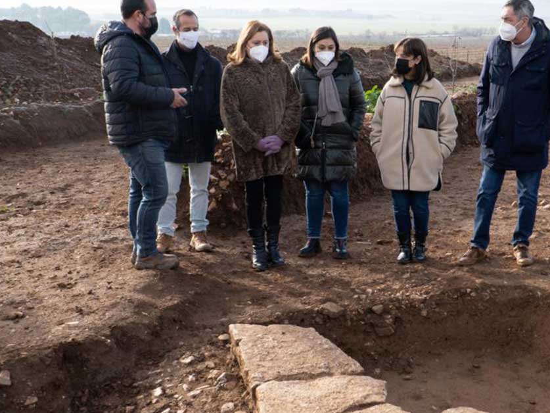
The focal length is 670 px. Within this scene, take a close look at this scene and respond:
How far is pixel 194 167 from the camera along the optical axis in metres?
5.57

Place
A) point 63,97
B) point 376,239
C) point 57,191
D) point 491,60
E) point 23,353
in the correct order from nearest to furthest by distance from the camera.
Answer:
point 23,353
point 491,60
point 376,239
point 57,191
point 63,97

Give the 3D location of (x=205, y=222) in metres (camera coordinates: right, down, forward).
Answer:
(-0.59, 0.14, 5.83)

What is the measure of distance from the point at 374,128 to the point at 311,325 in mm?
1660

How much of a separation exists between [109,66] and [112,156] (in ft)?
18.3

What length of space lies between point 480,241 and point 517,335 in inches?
35.1

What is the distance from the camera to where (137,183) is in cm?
526

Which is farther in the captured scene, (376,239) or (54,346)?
(376,239)

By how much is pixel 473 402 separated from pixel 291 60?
57.9ft

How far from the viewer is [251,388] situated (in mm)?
3578

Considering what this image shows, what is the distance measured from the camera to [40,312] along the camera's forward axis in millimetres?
4544

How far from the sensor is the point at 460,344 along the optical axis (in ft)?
15.2

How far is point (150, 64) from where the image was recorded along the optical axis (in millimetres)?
4786

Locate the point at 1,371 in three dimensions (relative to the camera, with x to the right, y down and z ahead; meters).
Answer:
(-1.50, 0.91, 3.80)

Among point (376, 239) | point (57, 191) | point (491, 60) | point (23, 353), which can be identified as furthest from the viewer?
point (57, 191)

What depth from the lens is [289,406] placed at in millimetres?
3309

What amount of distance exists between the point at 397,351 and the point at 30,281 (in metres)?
2.76

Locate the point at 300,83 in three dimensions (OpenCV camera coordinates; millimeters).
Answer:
(198, -933, 5103)

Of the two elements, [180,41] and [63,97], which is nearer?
[180,41]

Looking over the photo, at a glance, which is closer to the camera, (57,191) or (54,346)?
(54,346)

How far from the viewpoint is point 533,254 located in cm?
540

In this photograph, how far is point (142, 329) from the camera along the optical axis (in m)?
4.31

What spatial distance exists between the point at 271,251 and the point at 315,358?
168cm
